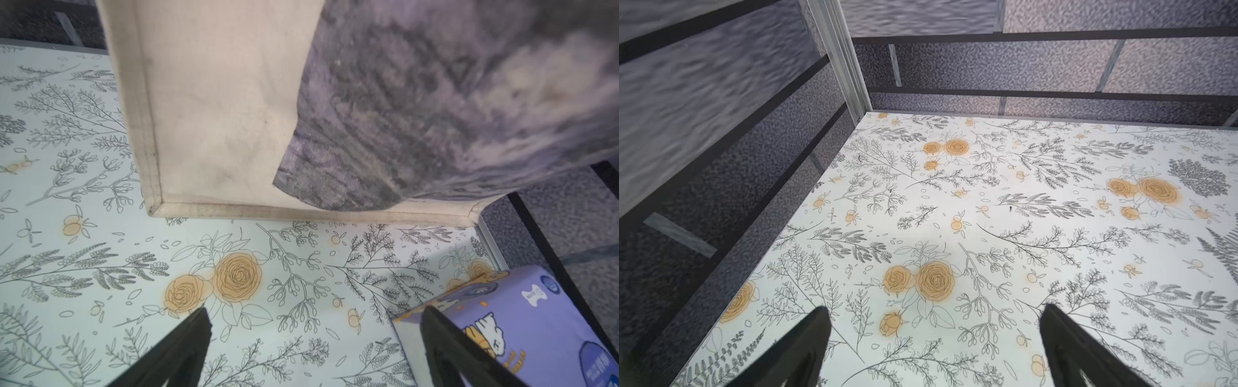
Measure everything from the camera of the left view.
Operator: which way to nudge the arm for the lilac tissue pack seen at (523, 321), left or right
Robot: That's right.
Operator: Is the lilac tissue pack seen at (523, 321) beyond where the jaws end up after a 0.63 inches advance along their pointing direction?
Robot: Yep
